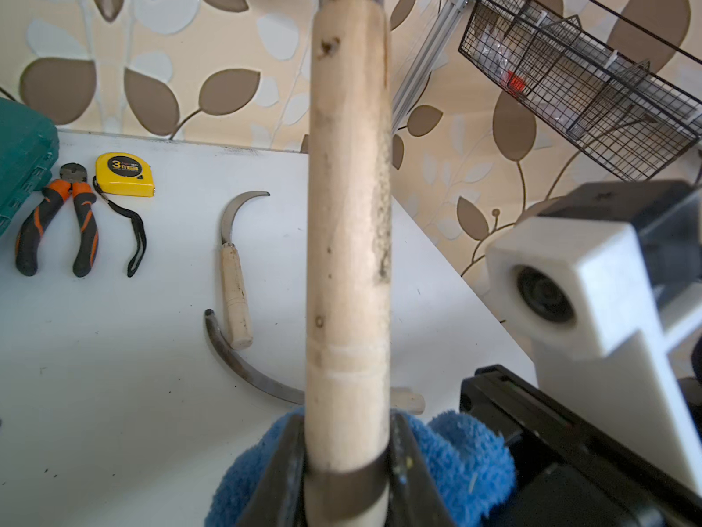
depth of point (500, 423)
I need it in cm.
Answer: 13 centimeters
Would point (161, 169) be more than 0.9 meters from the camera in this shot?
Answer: No
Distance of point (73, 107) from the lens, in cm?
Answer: 40 centimeters
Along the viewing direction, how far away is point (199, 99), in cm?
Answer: 48 centimeters
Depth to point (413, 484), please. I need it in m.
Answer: 0.07 meters
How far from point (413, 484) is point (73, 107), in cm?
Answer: 57 centimeters
